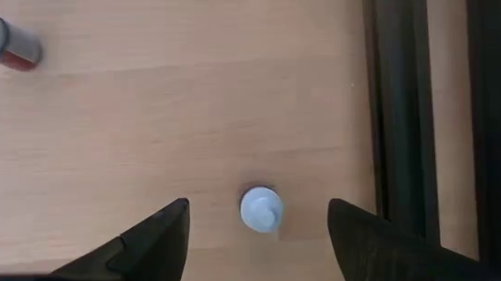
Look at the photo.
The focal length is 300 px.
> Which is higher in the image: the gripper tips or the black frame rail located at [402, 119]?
The black frame rail located at [402, 119]
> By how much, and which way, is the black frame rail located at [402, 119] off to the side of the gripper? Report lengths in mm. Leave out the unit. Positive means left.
-67
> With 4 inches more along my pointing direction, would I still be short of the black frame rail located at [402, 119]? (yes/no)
No
